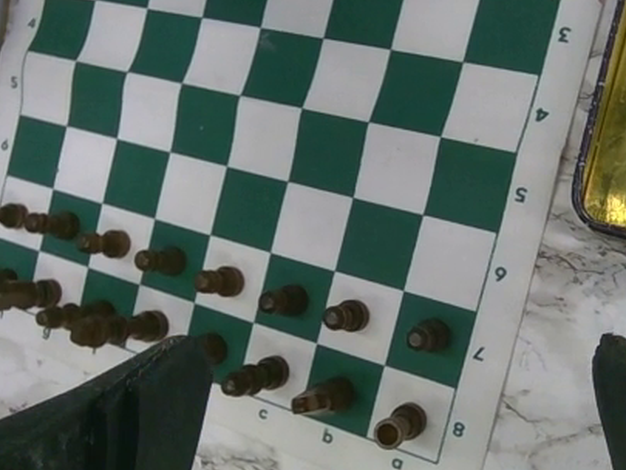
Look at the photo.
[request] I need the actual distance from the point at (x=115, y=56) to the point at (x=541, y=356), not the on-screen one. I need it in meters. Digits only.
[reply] 0.284
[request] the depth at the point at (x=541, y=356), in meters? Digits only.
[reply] 0.287
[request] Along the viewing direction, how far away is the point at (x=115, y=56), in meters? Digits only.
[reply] 0.401
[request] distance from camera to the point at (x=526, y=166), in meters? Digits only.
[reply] 0.293
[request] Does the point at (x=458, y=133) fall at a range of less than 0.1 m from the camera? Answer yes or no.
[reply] no
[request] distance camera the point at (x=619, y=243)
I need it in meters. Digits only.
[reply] 0.274
